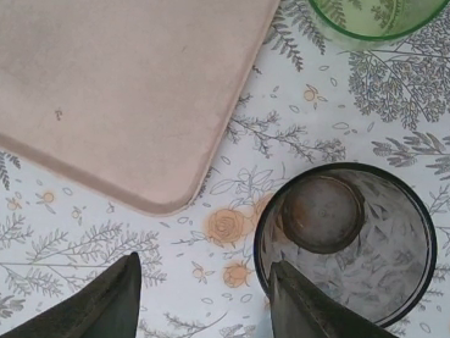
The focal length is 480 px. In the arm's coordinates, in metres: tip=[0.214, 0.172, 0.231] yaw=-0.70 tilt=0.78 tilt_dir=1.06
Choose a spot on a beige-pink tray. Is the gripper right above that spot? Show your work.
Beige-pink tray: pixel (89, 44)
Going straight down, the gripper lands at: (260, 202)
Offset right in the image ≈ -0.132 m
Offset up in the image ≈ 0.121 m
Image right, in the arm's axes = (cos(yaw), sin(yaw)) = (cos(-0.70), sin(-0.70)) = (0.765, -0.644)
Image up, in the arm's axes = (-sin(yaw), cos(yaw)) = (0.644, 0.765)
Move = offset right × image right + offset up × image up = -0.132 × (0.765, -0.644) + 0.121 × (0.644, 0.765) = (-0.023, 0.178) m
New position = tip + move = (0.214, 0.172) + (-0.023, 0.178) = (0.191, 0.350) m
Length of the move = √((-0.023)² + 0.178²) = 0.179 m
Lined up (within 0.02 m)? 0.179 ≥ 0.02, so no
